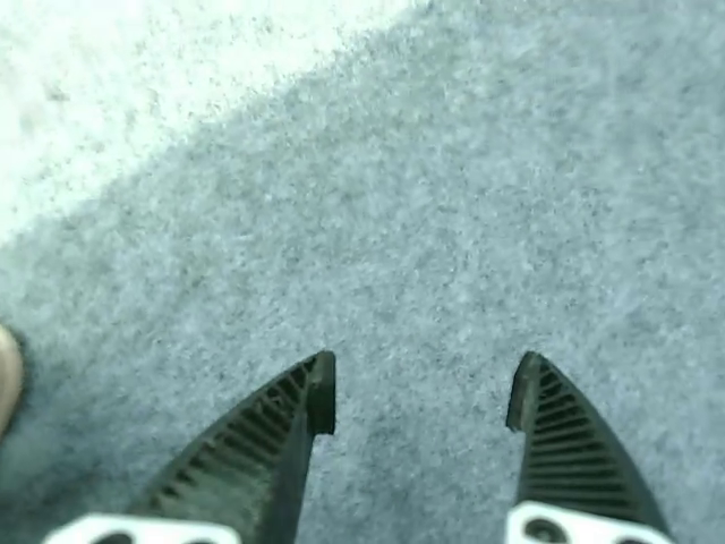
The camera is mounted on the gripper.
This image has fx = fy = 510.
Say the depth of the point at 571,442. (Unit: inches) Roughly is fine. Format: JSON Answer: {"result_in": 4}
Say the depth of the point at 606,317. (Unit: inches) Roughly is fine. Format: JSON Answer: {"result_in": 6}
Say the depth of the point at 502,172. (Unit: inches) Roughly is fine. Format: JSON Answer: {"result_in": 6}
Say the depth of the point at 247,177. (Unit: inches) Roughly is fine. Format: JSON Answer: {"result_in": 6}
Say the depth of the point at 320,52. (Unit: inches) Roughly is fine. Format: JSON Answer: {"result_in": 6}
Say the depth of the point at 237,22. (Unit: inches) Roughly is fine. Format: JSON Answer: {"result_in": 6}
